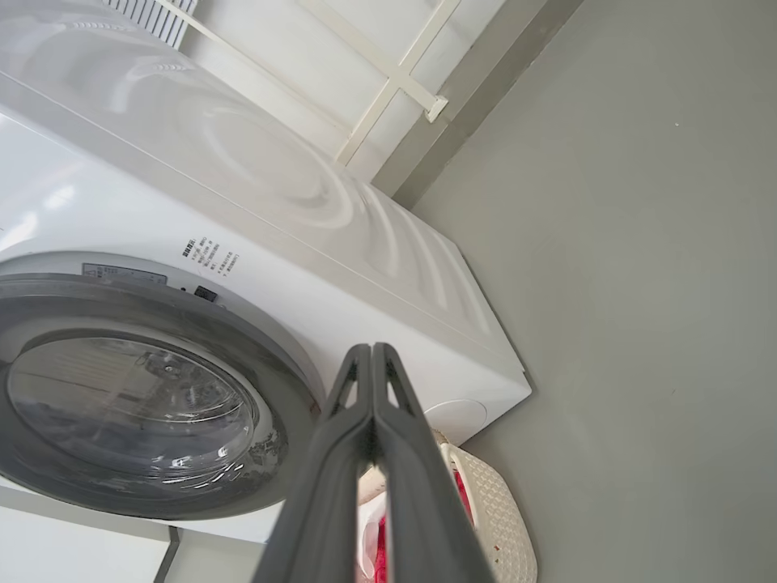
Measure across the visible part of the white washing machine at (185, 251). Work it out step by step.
Physical size ~ 80.8 cm
Edges: (185, 58), (185, 526)
Size in the image = 526 - 58 = 468 px
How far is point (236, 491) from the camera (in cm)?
65.8
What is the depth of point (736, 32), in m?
0.582
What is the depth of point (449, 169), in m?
1.281
